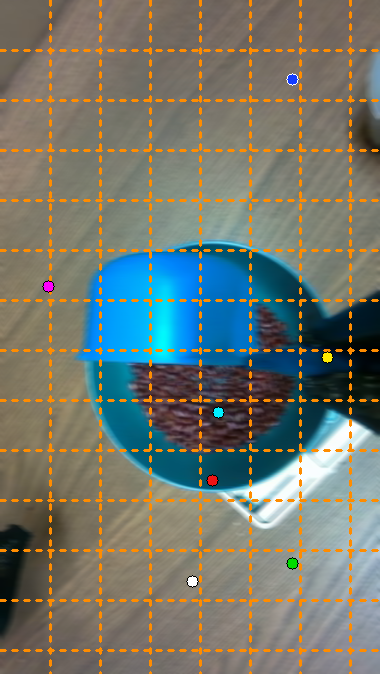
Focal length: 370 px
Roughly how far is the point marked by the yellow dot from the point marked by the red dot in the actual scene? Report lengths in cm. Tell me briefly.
Close to 20.2 cm.
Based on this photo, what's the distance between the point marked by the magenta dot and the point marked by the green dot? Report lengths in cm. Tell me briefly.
Estimated: 35.4 cm.
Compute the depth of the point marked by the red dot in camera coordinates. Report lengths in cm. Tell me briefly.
Depth: 25.5 cm.
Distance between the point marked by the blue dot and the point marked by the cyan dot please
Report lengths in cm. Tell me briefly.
Roughly 30.4 cm in a straight line.
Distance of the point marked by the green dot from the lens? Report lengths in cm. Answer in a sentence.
The point marked by the green dot sits about 33.7 cm away.
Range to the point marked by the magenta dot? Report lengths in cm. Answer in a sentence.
It's roughly 36.9 cm from the lens.
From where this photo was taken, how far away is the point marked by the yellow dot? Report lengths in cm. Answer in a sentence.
It's about 7.7 cm away.
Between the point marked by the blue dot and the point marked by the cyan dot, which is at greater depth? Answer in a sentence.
The point marked by the blue dot is more distant.
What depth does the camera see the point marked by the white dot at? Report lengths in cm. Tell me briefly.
Roughly 34.8 cm.
